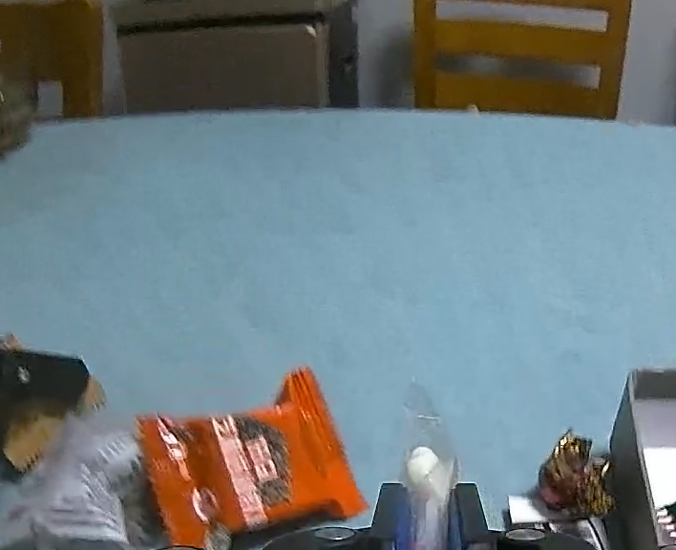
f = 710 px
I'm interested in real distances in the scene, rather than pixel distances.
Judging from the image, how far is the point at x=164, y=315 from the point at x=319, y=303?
around 9 cm

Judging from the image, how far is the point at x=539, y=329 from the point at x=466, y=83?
around 114 cm

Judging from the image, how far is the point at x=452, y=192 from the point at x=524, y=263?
around 12 cm

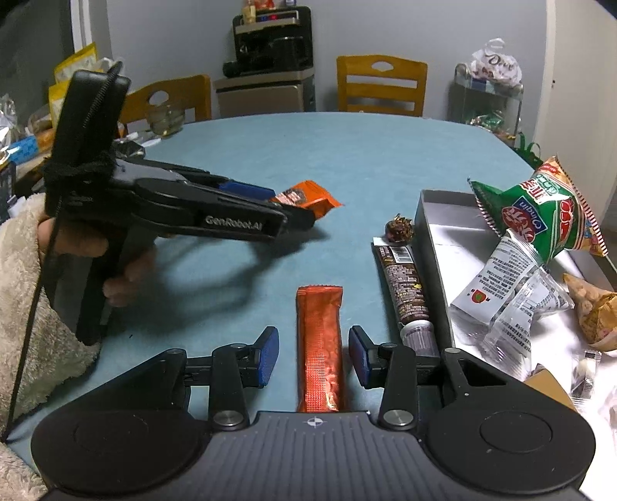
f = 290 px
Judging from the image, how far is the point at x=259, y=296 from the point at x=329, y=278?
around 6 cm

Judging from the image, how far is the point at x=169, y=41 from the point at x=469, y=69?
around 167 cm

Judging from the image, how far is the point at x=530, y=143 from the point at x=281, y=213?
around 183 cm

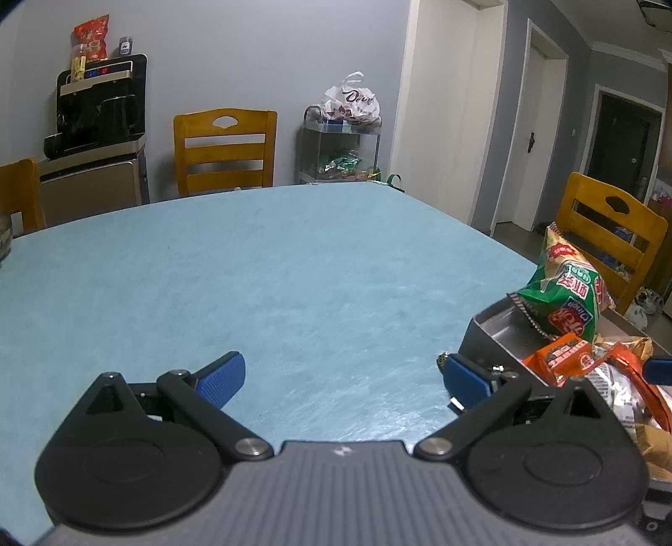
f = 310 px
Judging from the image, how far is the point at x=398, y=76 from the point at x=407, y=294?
around 166 cm

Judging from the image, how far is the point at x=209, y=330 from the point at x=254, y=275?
around 9 cm

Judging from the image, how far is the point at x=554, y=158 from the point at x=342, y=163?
around 283 cm

